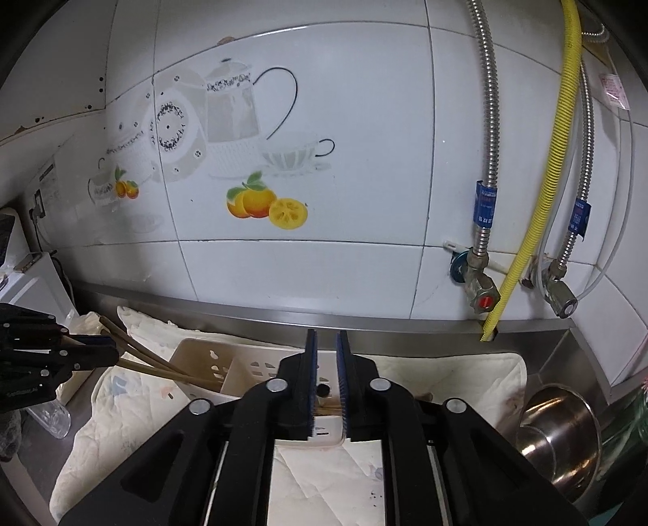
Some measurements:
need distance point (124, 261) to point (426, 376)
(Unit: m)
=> ~0.563 meters
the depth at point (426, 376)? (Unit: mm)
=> ~321 millimeters
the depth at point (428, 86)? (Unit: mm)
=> ~175 millimeters
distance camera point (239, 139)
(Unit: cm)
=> ~23.4 centimeters
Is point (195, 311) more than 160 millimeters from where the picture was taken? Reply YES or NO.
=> YES
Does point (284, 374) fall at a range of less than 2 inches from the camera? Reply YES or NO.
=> NO
